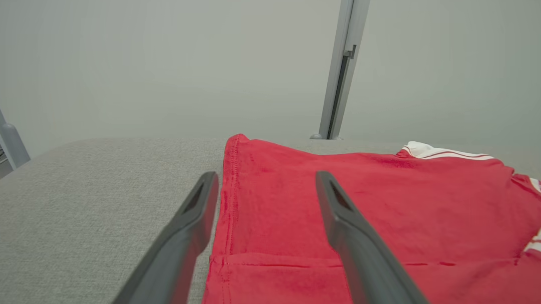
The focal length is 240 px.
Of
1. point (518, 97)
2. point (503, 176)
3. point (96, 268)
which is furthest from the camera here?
point (518, 97)

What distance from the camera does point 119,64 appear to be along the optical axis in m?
0.66

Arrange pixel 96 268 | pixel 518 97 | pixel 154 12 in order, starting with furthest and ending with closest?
1. pixel 518 97
2. pixel 154 12
3. pixel 96 268

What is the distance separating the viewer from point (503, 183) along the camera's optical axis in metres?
0.31

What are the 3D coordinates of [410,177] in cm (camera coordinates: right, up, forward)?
(18.6, -3.4, 31.8)

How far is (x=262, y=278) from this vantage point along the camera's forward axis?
185mm

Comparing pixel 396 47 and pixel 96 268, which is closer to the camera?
pixel 96 268

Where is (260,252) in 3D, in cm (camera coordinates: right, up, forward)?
(-0.9, -8.7, 20.8)

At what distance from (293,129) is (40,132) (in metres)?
0.79

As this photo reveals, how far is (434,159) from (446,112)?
1.651 ft

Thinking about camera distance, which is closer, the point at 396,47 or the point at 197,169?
the point at 197,169

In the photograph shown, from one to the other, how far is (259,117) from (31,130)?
0.71 meters

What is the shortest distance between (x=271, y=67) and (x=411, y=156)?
452mm

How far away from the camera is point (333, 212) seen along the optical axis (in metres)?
0.08

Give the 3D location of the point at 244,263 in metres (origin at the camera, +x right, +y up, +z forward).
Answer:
(-0.021, -0.091, 0.195)

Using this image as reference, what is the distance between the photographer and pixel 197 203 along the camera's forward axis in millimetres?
86

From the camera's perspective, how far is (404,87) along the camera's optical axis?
0.70 metres

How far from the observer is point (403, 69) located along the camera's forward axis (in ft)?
2.22

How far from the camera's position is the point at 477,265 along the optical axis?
19.9cm

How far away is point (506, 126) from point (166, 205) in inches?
40.08

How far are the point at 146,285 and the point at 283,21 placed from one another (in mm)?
683

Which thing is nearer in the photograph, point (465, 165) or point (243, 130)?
point (465, 165)

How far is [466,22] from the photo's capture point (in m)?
0.62
